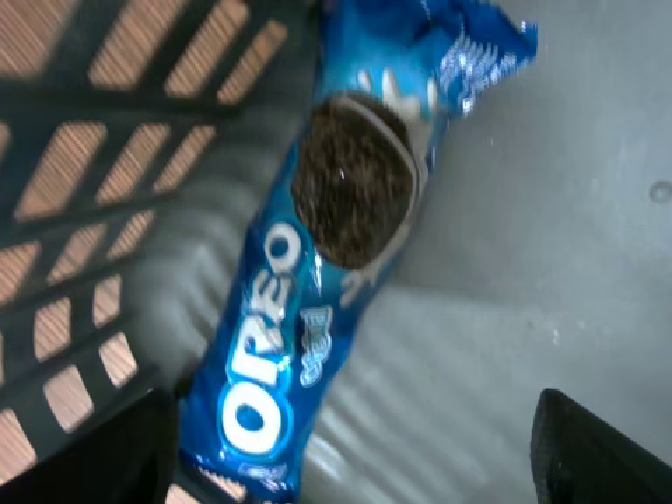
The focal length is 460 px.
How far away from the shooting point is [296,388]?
0.489 feet

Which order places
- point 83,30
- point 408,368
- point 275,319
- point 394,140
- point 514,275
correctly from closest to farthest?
point 83,30
point 394,140
point 275,319
point 514,275
point 408,368

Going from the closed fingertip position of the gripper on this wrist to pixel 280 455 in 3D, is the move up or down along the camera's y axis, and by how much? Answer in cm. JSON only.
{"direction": "down", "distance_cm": 3.8}

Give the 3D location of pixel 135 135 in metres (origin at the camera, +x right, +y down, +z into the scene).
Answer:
(-0.050, -0.029, 0.113)

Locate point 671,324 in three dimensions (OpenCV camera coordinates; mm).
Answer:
(115, 25, 152)

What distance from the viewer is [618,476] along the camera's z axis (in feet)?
0.204

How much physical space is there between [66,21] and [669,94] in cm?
15.3

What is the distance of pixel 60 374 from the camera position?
0.153m

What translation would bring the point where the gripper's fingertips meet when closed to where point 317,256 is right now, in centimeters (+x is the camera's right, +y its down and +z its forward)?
(-0.7, -3.3, 3.1)

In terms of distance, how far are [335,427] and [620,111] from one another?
159 mm

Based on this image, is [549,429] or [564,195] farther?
[564,195]

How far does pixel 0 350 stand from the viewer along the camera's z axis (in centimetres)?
13.0

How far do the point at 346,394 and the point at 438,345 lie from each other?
45 millimetres

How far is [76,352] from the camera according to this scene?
0.158 metres

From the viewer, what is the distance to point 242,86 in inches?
5.31

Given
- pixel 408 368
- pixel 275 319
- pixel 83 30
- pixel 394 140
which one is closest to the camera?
pixel 83 30

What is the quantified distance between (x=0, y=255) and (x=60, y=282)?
0.112ft

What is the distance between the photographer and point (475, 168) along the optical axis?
0.149 meters

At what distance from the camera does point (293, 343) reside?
0.141m

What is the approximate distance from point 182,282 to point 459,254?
11.0 centimetres

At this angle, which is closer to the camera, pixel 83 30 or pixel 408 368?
pixel 83 30

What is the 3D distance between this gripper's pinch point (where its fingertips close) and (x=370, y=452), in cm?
11.5

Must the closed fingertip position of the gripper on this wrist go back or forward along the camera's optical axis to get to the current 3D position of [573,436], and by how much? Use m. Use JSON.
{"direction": "back", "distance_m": 0.022}

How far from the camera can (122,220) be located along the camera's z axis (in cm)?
14.2

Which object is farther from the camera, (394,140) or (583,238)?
(583,238)

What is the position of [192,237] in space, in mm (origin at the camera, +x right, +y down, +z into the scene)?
(-55, -6, 178)

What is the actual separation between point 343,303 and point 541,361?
0.084 metres
